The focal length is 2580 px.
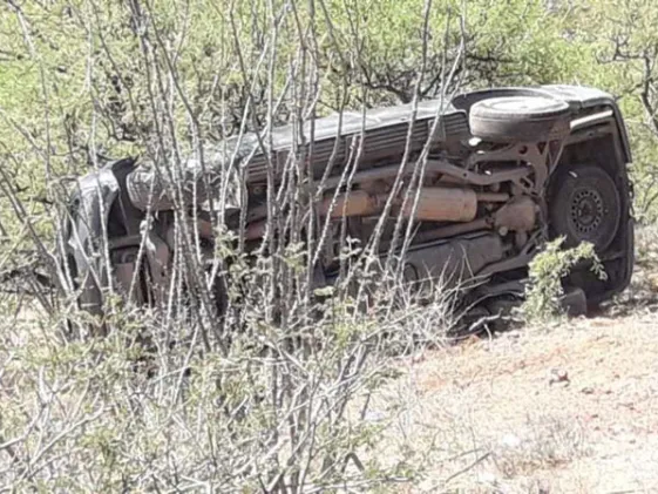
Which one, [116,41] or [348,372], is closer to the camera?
[348,372]

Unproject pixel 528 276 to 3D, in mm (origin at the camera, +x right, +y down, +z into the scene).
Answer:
(1926, 283, 24938)

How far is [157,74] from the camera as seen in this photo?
7622 millimetres

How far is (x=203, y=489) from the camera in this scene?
7199 mm

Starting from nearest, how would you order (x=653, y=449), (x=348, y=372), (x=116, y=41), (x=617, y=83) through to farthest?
(x=348, y=372) < (x=653, y=449) < (x=116, y=41) < (x=617, y=83)

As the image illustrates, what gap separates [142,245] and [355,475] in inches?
42.4

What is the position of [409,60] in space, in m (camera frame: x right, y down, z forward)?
(0.93, -2.13, 29.56)

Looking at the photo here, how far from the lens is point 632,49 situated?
94.8ft

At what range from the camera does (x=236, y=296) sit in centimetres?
844

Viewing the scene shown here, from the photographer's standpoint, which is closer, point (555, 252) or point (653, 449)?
point (653, 449)

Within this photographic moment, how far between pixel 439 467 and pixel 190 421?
11.9 ft

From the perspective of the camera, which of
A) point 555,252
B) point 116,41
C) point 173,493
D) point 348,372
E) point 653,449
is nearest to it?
point 173,493

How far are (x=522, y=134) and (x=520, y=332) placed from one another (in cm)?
203

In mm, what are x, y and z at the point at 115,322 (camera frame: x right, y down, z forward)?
(-647, 228, 7842)

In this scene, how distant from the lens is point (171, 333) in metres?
8.73

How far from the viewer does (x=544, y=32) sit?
104 feet

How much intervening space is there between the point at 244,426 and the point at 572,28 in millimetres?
28562

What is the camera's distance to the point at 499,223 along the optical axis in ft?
81.0

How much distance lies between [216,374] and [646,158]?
2567cm

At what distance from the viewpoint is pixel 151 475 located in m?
7.10

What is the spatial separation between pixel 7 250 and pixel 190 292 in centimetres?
67

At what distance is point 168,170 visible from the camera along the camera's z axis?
7.87 m
